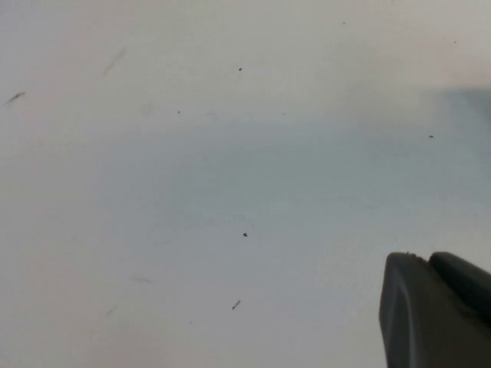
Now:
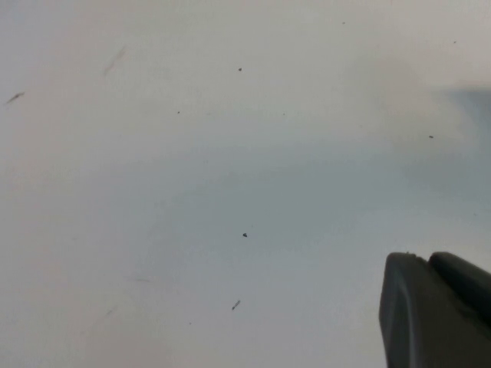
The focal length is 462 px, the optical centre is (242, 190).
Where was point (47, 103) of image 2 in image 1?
[48, 102]
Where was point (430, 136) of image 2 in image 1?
[430, 136]
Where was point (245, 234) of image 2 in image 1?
[245, 234]
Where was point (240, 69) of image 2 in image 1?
[240, 69]
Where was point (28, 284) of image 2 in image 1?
[27, 284]
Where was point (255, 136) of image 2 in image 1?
[254, 136]
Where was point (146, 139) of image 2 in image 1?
[146, 139]
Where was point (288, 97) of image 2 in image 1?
[288, 97]
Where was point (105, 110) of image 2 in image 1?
[105, 110]
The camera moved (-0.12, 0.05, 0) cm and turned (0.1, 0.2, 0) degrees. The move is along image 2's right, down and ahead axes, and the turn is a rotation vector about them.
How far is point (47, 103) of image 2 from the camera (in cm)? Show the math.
Match in image 1: (48, 102)
Lens distortion: small
With the camera's turn undone = (48, 102) rotated by (-0.1, -0.2, 0) degrees = (46, 103)
Disparity in x = 46 − 47 = -1 px, too small to triangulate
Depth ≈ 43.1 cm
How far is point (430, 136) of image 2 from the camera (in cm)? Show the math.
Match in image 1: (430, 136)
Lens distortion: small
With the camera's turn undone = (430, 136) rotated by (-0.1, -0.2, 0) degrees = (428, 137)
Disparity in x = 428 − 430 = -2 px, too small to triangulate
Depth ≈ 36.0 cm
